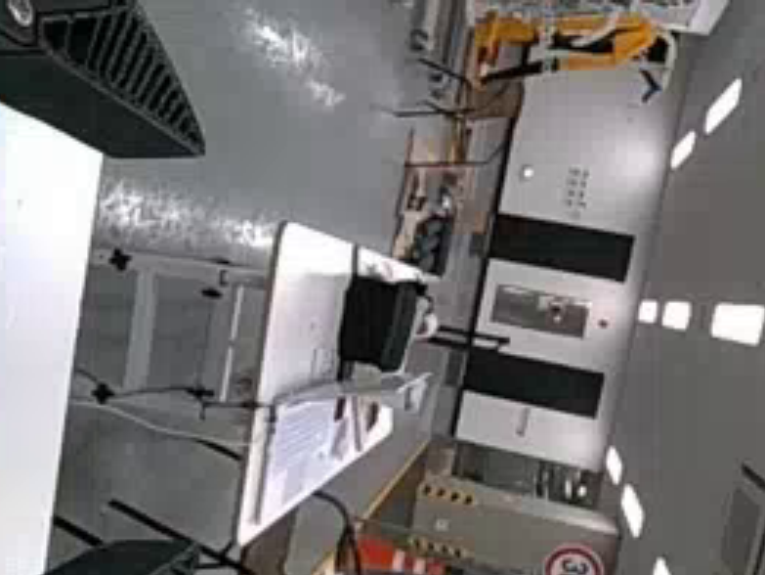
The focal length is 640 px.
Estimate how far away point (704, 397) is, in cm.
566.0
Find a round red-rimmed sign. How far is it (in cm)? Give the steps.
Pixel: (575, 564)
Edges: (546, 572), (602, 572)
Apparent span = 602 − 546 = 56 px
Physical span ≈ 42.0 cm
Depth = focal length × physical span / apparent span = 640 × 42.0 / 56 = 480.0 cm
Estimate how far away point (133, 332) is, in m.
1.282
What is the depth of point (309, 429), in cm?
137.2
